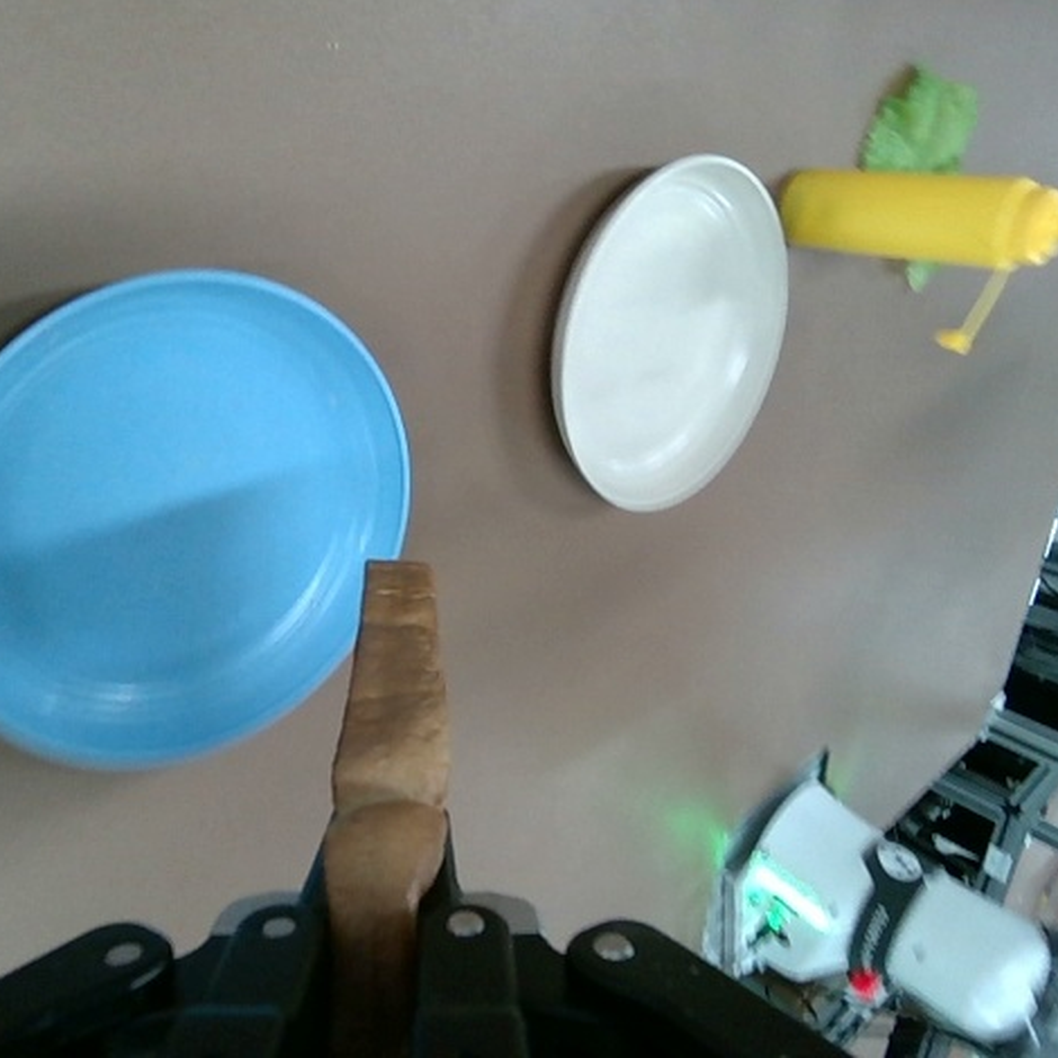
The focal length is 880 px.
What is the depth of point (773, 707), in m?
0.848
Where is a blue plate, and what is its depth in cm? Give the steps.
Location: (158, 494)
Edges: (39, 752), (274, 281)
Size in pixels = sqrt((274 - 39)^2 + (752 - 281)^2) = 526 px
Actual size ≈ 20.3 cm
Depth = focal length * actual size / size in pixels = 880 * 20.3 / 526 = 34.0 cm
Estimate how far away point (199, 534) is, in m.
0.361
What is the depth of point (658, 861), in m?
0.793
